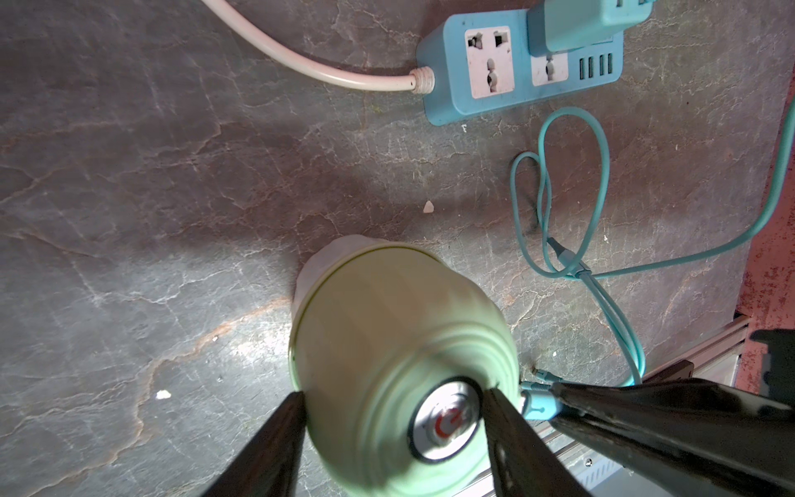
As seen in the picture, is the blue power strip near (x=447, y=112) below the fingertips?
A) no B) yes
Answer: A) no
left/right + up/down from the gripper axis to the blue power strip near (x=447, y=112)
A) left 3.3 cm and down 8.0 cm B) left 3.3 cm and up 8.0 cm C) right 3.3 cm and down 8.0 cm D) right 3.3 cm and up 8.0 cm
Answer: D) right 3.3 cm and up 8.0 cm
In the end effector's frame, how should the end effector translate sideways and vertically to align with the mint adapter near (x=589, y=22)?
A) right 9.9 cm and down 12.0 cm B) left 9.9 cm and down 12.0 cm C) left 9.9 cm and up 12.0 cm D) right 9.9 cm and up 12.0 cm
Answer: D) right 9.9 cm and up 12.0 cm
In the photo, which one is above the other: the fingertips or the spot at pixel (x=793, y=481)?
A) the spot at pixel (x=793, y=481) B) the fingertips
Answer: B) the fingertips
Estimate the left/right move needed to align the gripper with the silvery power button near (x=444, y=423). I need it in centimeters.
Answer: Right 1.6 cm
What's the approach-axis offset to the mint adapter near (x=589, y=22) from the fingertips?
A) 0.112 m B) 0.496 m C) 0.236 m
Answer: A) 0.112 m
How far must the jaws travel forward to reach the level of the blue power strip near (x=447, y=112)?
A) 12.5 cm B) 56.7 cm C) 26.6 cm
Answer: A) 12.5 cm
